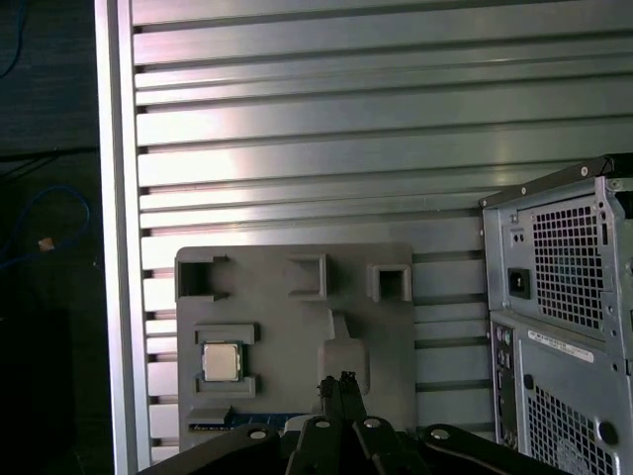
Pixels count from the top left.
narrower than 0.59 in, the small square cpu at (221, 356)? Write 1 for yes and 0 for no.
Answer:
0
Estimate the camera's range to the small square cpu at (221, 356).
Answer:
348 mm
